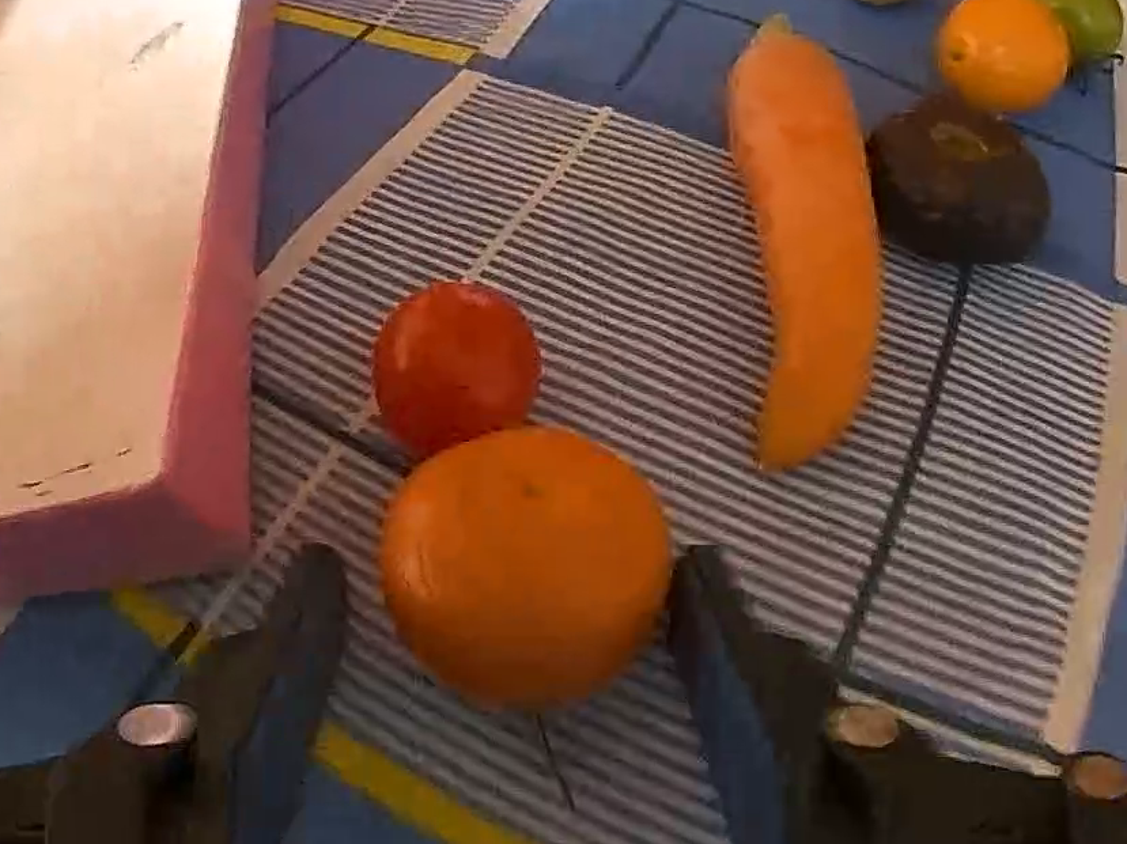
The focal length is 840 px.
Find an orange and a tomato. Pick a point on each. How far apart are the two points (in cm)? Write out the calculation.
Orange: at (526, 555), depth ≈ 10.1 cm
Tomato: at (458, 352), depth ≈ 13.4 cm
Difference in the image plane ≈ 2.7 cm
Depth difference = 13.4 - 10.1 = 3.3 cm
Total distance = √(difference in the image plane² + depth difference²) = √(2.7² + 3.3²) = 4.3 cm
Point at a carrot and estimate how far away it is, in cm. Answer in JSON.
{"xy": [791, 113], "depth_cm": 15.9}
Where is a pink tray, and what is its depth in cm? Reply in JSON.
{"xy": [50, 113], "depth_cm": 23.1}
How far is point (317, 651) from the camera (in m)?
0.097
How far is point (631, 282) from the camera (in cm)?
16.6
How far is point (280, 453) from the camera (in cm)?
14.9
